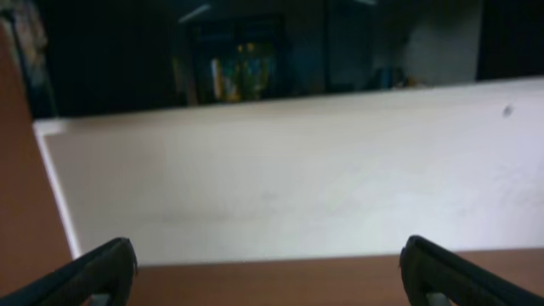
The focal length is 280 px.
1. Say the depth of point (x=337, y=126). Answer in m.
0.610
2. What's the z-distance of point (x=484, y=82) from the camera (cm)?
60.4
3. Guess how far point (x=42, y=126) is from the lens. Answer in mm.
644
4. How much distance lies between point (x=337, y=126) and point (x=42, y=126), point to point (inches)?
27.1
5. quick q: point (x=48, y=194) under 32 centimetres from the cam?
No.
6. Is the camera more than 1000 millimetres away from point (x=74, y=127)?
No.
